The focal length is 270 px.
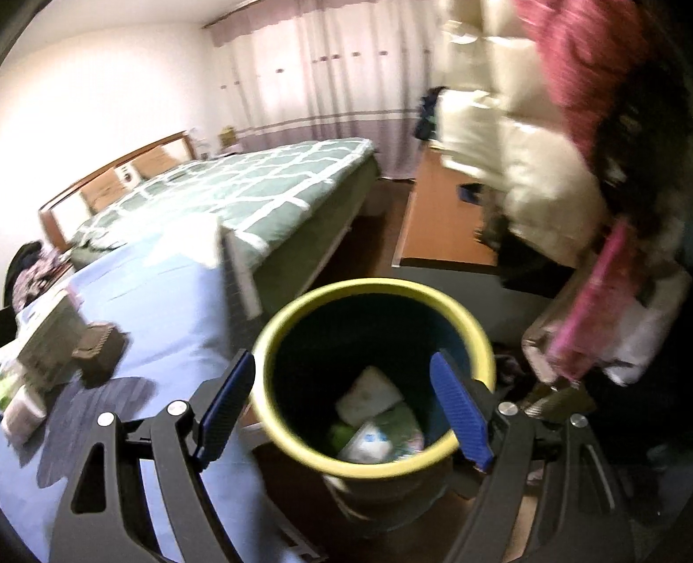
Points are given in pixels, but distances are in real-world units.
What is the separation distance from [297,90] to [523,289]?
305.2 centimetres

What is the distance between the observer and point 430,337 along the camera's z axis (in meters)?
0.31

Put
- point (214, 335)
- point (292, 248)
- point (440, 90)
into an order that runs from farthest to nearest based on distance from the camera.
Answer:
point (440, 90) → point (292, 248) → point (214, 335)

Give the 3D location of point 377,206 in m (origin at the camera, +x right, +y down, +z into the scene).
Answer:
(0.276, -0.673, 2.378)

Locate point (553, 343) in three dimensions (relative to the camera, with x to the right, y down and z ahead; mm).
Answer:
(205, 61, 206)

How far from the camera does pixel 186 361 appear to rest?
0.20 m

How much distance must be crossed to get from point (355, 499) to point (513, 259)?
44.3 cm

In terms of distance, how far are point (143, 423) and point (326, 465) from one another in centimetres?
14.6

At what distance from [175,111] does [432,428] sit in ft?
11.44

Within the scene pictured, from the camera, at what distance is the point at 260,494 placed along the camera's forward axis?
0.14m

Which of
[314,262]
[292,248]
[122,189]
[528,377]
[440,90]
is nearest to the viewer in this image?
[528,377]

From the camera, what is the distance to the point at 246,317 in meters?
0.60

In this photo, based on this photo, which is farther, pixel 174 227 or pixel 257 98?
pixel 257 98

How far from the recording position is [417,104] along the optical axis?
2.20 meters

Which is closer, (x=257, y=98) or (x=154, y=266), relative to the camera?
(x=154, y=266)

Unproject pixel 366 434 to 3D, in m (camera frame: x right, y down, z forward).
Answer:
(0.030, 0.218, 0.344)

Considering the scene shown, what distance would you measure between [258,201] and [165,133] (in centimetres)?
237.2

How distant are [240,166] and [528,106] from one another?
2026 millimetres

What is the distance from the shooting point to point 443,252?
1.906ft

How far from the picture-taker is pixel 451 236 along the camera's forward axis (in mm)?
634

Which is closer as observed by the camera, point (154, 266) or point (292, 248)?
point (154, 266)

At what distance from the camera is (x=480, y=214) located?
2.342 ft

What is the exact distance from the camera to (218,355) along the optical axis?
0.22m
